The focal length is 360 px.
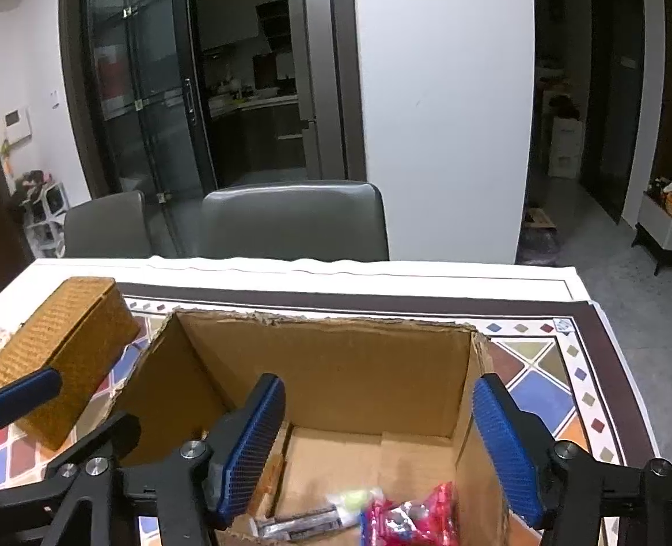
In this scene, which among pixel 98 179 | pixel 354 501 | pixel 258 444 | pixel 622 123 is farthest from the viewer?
pixel 622 123

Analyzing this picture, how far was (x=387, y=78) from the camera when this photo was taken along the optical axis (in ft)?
3.423

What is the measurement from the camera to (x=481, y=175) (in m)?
1.153

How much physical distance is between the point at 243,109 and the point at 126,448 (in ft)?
11.487

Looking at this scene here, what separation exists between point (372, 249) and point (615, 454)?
463 mm

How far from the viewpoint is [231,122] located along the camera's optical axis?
318.6 centimetres

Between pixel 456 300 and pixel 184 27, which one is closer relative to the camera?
pixel 456 300

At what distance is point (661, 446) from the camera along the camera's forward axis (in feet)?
2.387

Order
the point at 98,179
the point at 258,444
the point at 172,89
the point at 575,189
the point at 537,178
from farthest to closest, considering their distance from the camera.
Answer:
1. the point at 537,178
2. the point at 575,189
3. the point at 98,179
4. the point at 172,89
5. the point at 258,444

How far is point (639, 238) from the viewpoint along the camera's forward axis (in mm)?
1669

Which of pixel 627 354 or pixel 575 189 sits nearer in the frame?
pixel 627 354

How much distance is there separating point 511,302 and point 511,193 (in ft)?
2.889

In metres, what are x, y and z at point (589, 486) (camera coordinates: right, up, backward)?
(0.056, -0.049, -0.054)

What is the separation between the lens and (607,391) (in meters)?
0.288

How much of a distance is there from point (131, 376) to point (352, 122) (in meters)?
1.139

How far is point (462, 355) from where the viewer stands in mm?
221

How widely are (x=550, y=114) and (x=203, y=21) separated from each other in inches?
138.39

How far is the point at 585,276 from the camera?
1.560 meters

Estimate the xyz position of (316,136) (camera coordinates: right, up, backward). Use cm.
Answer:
(-9.5, 59.1, -146.9)

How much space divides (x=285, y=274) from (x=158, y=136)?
1.394 m

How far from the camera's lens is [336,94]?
3.973 ft

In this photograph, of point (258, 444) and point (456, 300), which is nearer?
point (258, 444)

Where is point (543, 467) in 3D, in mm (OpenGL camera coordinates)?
(49, -47, -66)
